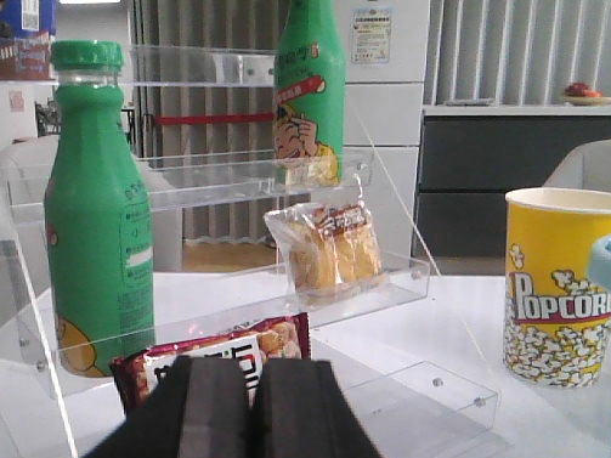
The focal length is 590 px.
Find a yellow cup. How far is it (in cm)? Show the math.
Position in the image: (559, 316)
Endpoints: (562, 385), (574, 190)
Span in the image = sqrt((574 - 562)^2 + (385 - 190)^2) = 195 px
Real span: about 19.5 cm
Distance = focal length * real span / span in the image = 590 * 19.5 / 195 = 59.0 cm
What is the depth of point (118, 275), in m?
0.373
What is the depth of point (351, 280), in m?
0.501
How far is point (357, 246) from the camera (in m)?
0.507
